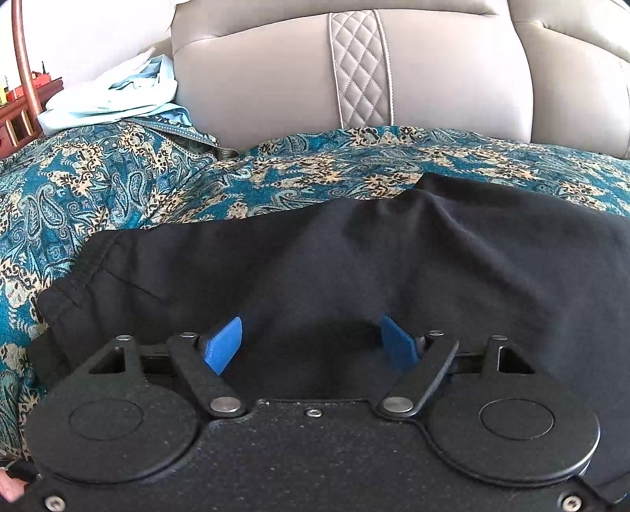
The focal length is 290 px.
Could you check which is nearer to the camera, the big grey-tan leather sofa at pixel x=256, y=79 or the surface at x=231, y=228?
surface at x=231, y=228
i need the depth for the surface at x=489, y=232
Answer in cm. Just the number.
18.3
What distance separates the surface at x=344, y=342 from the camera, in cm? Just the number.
16.0
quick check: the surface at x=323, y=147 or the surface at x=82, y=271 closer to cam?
surface at x=82, y=271
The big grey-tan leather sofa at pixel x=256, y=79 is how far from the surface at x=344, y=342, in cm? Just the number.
45.8
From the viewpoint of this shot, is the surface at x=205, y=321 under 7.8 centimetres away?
no
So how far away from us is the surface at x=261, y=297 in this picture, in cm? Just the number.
18.3
